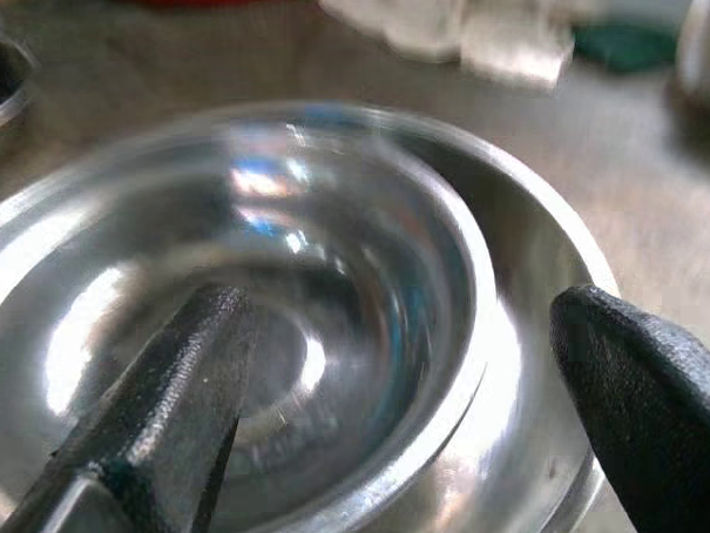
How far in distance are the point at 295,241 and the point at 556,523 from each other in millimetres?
119

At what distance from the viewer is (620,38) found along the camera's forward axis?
36.3cm

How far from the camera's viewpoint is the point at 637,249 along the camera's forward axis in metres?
0.204

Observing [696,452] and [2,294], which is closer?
[696,452]

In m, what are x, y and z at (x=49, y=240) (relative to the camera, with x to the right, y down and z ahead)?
(-0.097, -0.008, 0.152)

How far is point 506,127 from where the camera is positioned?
0.920ft

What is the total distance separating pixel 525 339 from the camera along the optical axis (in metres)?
0.157

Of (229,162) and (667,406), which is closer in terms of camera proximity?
(667,406)

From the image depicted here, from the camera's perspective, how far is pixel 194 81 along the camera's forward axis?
32.4 cm

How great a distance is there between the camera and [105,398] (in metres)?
0.065

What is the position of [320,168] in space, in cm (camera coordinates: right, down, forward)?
(-1.2, -3.6, 17.5)

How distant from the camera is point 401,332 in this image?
5.93 inches

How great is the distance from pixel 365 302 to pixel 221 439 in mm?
94

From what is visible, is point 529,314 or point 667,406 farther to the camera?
point 529,314

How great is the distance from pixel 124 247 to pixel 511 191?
0.138 metres

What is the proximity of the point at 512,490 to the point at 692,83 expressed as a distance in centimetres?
26.1

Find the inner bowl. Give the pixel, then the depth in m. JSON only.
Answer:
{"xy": [279, 339], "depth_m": 0.158}

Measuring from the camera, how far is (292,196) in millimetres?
178
